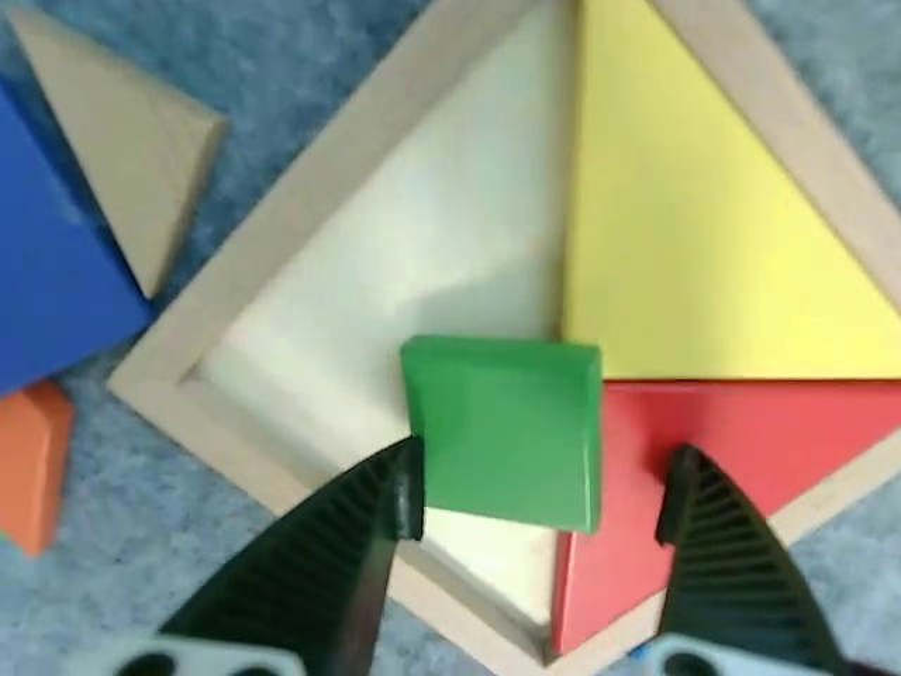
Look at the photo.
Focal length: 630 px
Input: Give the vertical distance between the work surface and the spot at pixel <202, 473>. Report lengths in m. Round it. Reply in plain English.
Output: Its height is 0.00 m.
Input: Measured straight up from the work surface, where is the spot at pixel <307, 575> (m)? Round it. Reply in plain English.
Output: It's 0.05 m up.
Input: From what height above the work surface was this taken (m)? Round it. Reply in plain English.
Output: The camera is at 0.11 m.
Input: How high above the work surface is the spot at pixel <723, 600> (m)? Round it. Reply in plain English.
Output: Its height is 0.05 m.
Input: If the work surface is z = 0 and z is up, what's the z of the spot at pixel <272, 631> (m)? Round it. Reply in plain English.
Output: Its height is 0.06 m.
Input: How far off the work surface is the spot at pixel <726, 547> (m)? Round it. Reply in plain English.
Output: It's 0.04 m up.
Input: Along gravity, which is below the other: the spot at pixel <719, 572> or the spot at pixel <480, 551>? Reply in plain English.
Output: It's the spot at pixel <480, 551>.
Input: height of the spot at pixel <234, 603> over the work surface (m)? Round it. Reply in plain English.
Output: It's 0.05 m up.
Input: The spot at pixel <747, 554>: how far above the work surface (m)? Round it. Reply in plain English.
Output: Its height is 0.04 m.
